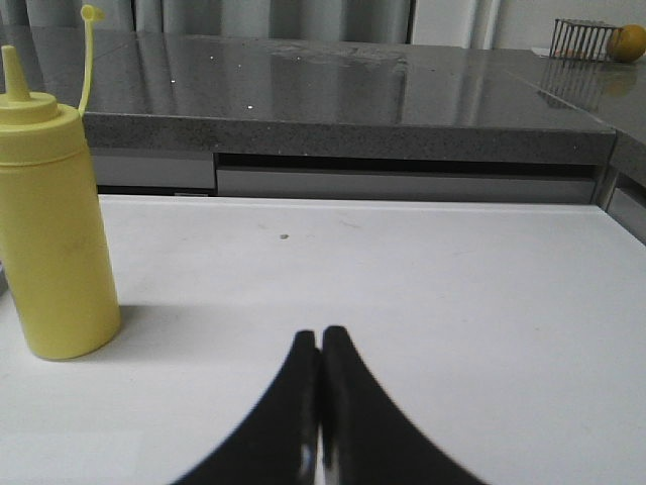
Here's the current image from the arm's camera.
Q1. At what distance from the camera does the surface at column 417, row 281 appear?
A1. 45.0cm

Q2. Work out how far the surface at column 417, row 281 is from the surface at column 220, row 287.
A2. 17.5cm

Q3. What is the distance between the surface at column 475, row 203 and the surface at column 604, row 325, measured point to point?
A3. 22.8cm

